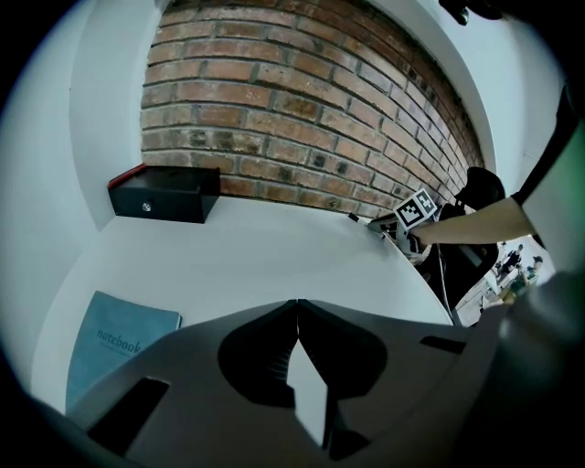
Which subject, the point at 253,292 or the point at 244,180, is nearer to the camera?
the point at 253,292

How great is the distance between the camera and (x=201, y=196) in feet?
0.753

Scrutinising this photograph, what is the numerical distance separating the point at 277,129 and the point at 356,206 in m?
0.372

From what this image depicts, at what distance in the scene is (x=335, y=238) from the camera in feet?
1.134

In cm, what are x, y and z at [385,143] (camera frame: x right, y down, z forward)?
(29.4, -28.9, 35.7)

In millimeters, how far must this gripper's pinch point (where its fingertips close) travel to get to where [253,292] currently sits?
102

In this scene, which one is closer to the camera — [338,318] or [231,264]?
[338,318]

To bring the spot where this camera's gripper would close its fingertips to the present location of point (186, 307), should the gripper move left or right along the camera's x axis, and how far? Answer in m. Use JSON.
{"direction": "left", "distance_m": 0.142}

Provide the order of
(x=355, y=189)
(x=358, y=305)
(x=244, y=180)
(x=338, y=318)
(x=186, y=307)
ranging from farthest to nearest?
(x=355, y=189), (x=244, y=180), (x=358, y=305), (x=186, y=307), (x=338, y=318)

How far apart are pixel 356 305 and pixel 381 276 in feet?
0.391

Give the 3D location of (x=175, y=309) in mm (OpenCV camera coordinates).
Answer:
(-148, 95, 127)

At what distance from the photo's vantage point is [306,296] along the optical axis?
0.646ft

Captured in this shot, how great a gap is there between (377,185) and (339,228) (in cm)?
23.9

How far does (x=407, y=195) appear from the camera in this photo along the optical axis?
0.506 m

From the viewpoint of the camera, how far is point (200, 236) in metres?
0.231

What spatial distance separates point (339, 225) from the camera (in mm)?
409

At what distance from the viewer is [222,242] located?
236 millimetres

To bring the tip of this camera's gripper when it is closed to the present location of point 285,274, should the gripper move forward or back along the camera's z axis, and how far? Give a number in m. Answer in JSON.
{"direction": "forward", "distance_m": 0.110}

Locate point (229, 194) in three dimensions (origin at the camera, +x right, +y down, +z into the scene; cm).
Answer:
(-18.7, -11.2, 37.2)

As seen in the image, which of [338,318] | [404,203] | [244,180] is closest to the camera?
[338,318]

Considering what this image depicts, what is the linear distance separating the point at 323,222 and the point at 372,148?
289mm

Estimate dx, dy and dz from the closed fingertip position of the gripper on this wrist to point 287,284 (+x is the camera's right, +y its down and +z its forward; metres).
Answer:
(-0.019, 0.027, 0.096)

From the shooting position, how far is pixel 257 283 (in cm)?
19.3

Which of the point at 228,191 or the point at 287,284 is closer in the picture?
the point at 287,284

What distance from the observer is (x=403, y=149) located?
0.374 meters

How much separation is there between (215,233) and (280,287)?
16.2 centimetres

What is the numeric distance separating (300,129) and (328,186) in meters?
0.190
